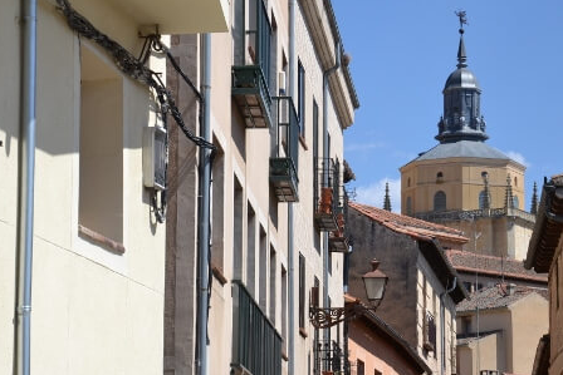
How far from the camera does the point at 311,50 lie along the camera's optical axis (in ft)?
71.2

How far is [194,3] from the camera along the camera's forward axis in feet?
29.1

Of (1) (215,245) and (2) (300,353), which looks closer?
(1) (215,245)

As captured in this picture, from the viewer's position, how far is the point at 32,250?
22.8ft

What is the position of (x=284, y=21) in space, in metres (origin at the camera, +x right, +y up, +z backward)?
(0.04, 1.99, -18.12)

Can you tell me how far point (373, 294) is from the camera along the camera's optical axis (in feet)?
71.1

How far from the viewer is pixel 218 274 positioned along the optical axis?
12.2m

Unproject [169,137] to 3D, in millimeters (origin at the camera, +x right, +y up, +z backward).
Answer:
(-805, 360, -10834)

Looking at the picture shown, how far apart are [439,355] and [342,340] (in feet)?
65.1

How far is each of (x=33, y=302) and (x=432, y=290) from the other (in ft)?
123

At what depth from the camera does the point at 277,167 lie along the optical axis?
16.3 metres

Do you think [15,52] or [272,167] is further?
[272,167]

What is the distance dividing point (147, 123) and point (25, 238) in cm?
274

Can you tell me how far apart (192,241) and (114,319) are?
2.49 meters

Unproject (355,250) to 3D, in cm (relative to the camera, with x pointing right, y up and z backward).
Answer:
(197, -169, -4044)

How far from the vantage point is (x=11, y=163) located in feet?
22.3

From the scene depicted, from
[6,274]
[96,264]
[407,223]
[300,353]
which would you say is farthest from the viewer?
[407,223]

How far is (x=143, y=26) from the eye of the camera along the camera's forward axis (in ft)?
30.6

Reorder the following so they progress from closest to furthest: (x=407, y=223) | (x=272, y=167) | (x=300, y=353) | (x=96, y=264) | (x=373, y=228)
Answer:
1. (x=96, y=264)
2. (x=272, y=167)
3. (x=300, y=353)
4. (x=373, y=228)
5. (x=407, y=223)

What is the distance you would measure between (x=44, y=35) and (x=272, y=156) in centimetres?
919

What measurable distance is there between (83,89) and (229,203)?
427 cm

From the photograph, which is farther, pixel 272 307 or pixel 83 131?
pixel 272 307

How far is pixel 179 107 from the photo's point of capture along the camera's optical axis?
36.7ft
